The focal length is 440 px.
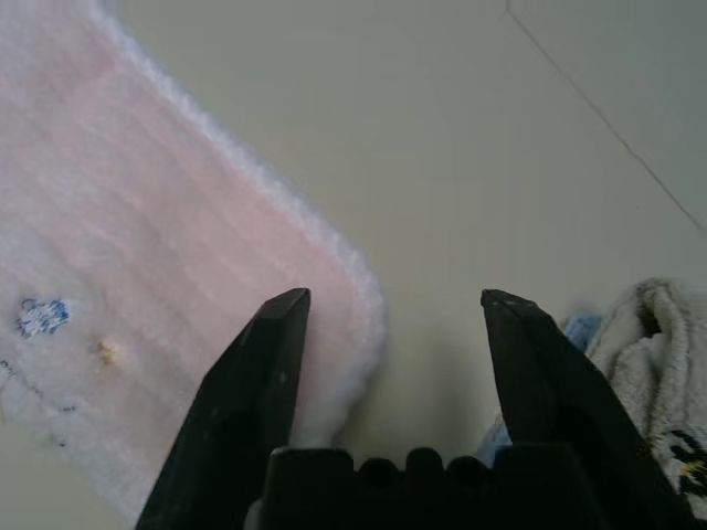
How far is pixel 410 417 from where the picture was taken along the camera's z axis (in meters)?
0.173

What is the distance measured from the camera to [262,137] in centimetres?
19.3

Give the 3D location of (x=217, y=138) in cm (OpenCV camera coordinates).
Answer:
(-5.6, -5.4, 18.4)

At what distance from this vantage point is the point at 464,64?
27.5cm

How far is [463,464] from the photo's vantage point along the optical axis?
0.065m

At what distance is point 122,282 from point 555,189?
240 mm

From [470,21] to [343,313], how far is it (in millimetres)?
239

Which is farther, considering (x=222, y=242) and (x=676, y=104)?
(x=676, y=104)

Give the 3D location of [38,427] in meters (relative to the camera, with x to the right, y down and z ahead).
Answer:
(-0.091, 0.047, 0.126)

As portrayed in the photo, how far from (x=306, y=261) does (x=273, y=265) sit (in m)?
0.014

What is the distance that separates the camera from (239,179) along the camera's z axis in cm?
18.1

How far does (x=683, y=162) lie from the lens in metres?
0.345

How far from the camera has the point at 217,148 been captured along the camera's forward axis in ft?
0.598

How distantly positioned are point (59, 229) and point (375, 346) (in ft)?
0.401

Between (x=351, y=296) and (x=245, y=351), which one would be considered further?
(x=351, y=296)

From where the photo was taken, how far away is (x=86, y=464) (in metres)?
0.127

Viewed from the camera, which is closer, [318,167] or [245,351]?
[245,351]
